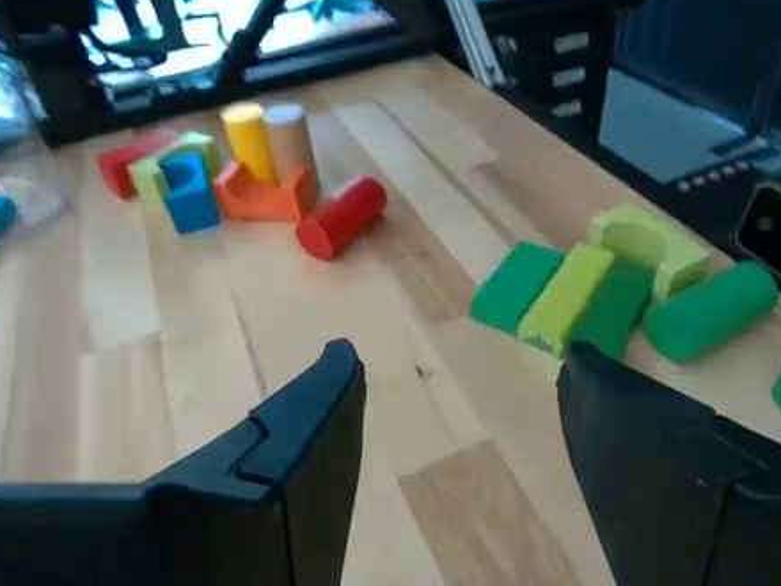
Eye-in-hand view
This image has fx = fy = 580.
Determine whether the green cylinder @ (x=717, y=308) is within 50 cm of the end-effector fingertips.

Yes.

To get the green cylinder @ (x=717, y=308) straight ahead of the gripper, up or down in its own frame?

Down.

